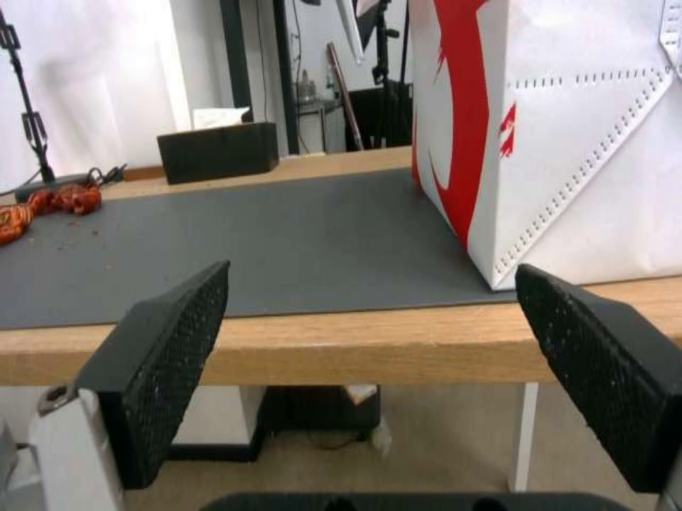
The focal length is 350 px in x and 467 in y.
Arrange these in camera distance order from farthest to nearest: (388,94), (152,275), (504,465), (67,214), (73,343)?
(388,94), (504,465), (67,214), (152,275), (73,343)

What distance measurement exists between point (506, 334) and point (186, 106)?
2.888 ft

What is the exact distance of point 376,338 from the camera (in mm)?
196

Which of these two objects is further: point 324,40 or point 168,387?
point 324,40

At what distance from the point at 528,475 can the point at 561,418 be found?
0.837 ft

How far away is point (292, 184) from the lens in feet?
1.884

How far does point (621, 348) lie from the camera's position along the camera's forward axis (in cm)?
7.6

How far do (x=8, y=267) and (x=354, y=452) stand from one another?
38.71 inches

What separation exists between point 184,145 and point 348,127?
6.985ft

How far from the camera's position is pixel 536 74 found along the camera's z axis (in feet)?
0.606

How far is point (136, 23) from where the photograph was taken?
2.618ft

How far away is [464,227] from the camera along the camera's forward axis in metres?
0.251

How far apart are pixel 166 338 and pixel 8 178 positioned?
122.4 centimetres

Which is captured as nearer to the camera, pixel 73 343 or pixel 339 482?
pixel 73 343

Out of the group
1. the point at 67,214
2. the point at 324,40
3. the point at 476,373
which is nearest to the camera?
the point at 476,373

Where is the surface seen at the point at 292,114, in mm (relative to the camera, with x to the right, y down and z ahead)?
(-219, -462, 1471)

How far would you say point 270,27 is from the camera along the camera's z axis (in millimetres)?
1359

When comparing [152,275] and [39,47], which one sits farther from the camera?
[39,47]

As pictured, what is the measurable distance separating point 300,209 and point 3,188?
1.012 metres

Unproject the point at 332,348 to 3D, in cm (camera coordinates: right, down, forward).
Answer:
(-0.6, 3.9, 19.7)

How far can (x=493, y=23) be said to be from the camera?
188 millimetres

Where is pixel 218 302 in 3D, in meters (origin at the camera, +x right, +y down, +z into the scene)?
(-0.042, 0.011, 0.114)

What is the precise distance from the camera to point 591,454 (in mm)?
1035
